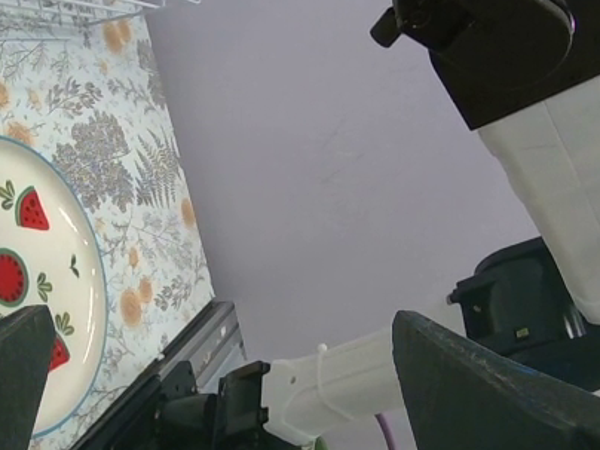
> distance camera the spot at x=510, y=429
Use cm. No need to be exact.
9
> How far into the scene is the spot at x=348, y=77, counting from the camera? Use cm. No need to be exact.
75
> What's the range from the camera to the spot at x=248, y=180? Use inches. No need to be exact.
31
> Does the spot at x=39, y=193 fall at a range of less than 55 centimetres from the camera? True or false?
true
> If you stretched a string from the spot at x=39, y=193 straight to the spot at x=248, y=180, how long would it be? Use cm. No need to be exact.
39
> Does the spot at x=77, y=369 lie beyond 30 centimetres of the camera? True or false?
true
